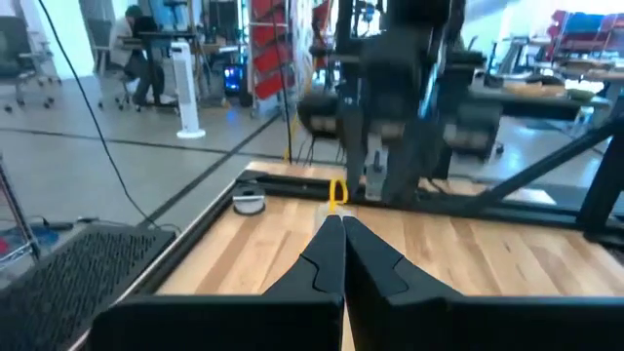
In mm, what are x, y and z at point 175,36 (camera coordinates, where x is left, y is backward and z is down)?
(1670, -3777, -1716)

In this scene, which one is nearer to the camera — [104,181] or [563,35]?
[104,181]

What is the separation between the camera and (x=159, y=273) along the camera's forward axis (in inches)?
18.21

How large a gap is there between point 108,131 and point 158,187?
175.4cm

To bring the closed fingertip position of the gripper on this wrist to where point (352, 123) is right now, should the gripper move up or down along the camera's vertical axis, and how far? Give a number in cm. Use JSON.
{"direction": "up", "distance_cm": 7.0}

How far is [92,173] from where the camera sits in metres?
2.572

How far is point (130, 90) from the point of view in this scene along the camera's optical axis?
4344mm

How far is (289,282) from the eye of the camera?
0.205 ft

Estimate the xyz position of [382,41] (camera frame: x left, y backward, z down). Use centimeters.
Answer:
(-5.6, -26.0, -11.4)

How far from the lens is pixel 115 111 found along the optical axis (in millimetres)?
4285

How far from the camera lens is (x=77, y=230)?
1836mm

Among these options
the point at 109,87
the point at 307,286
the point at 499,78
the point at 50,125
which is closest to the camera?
the point at 307,286

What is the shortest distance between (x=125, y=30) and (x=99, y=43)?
0.667 meters

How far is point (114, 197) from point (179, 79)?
1517 millimetres

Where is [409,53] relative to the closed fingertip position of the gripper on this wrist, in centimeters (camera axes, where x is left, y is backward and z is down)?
(-6.6, -14.2, -12.0)

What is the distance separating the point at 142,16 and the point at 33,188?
2.575 metres

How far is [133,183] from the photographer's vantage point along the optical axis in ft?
7.918

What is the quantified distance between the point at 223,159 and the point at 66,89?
4216 mm

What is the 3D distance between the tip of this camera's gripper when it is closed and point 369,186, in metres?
0.626

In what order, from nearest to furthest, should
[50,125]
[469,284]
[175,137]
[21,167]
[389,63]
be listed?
[389,63], [469,284], [21,167], [175,137], [50,125]

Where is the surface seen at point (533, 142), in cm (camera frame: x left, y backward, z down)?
(-244.7, -349.8, -40.5)

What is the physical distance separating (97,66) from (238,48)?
1.926m

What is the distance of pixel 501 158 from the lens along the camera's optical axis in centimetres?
303.2

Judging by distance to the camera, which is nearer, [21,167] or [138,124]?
[21,167]

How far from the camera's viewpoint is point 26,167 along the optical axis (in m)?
2.625

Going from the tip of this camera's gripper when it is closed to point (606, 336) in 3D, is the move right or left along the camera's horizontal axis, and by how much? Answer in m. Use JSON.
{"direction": "right", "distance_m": 0.024}

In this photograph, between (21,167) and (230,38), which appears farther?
(230,38)
